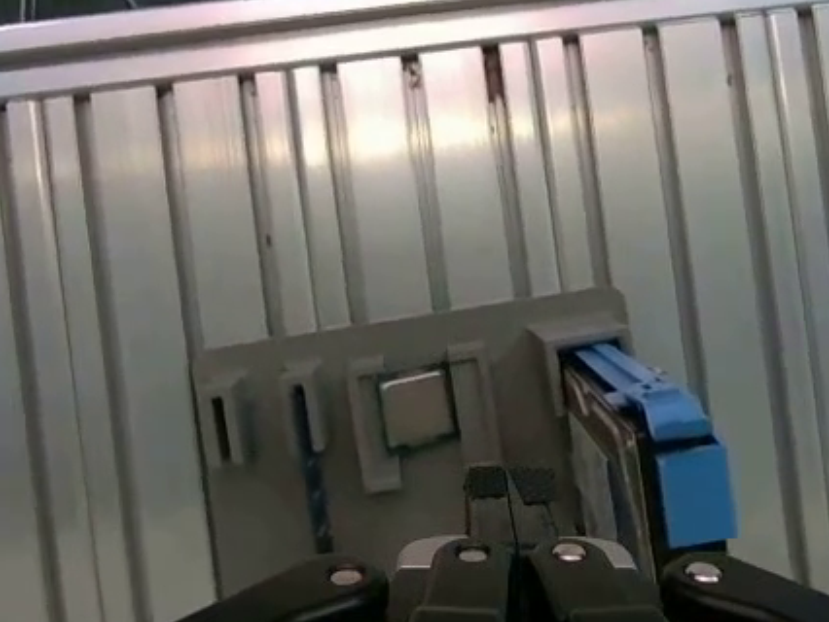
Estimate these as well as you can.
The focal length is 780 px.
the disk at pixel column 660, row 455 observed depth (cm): 21.7
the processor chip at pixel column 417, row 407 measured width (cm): 3.2
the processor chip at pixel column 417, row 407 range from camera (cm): 35.5
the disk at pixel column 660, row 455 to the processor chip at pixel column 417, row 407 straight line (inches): 6.3
